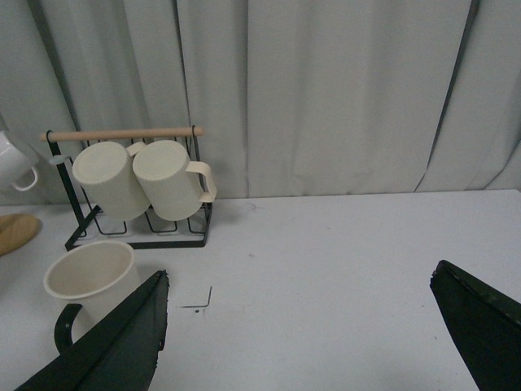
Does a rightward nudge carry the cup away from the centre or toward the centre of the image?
toward the centre
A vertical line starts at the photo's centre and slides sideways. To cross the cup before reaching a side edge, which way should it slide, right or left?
left
